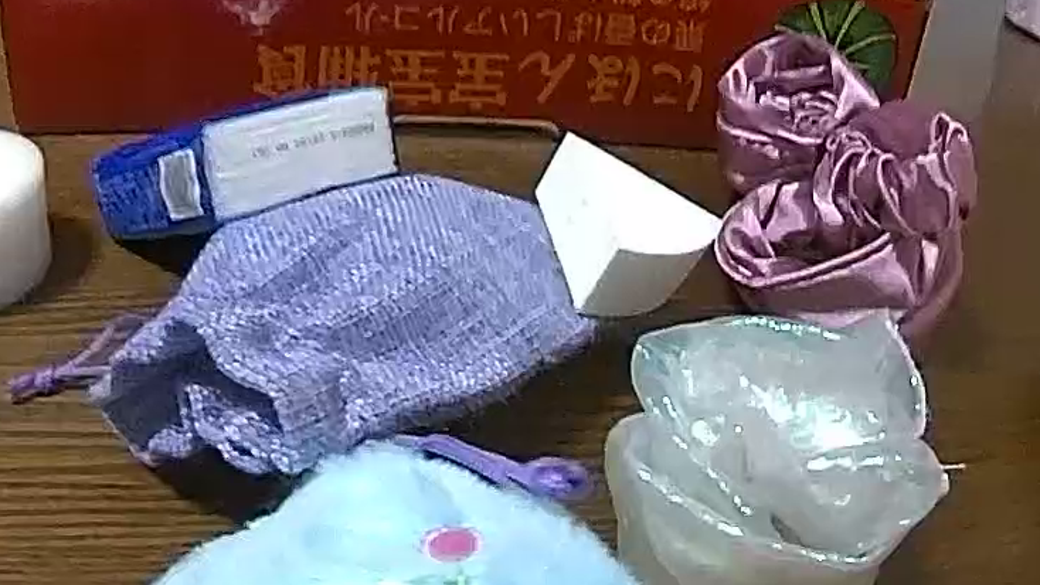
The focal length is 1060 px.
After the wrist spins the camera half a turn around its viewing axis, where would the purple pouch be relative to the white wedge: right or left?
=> Right
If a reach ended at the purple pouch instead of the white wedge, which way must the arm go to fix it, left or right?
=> Right
